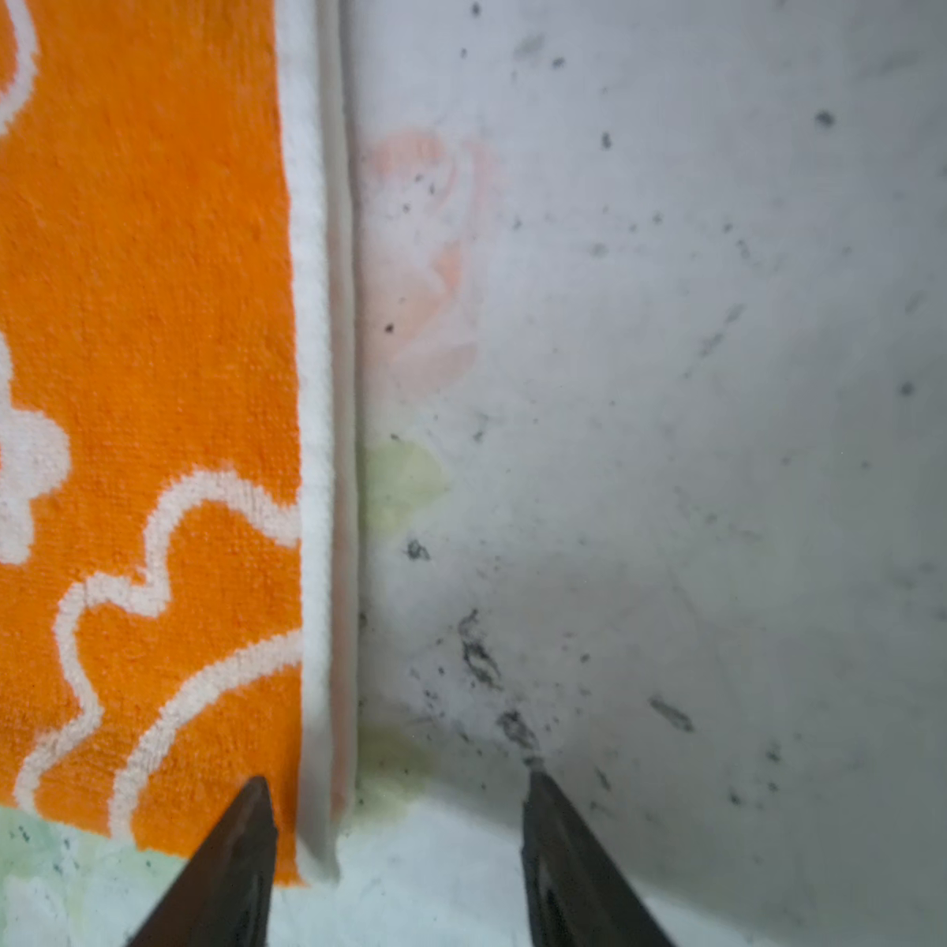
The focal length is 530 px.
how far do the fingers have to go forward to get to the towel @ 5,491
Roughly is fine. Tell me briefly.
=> 5 cm from the fingertips.
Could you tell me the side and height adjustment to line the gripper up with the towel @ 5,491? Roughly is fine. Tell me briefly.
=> About 9 cm left and 3 cm up.
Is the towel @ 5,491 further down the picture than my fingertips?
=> No.
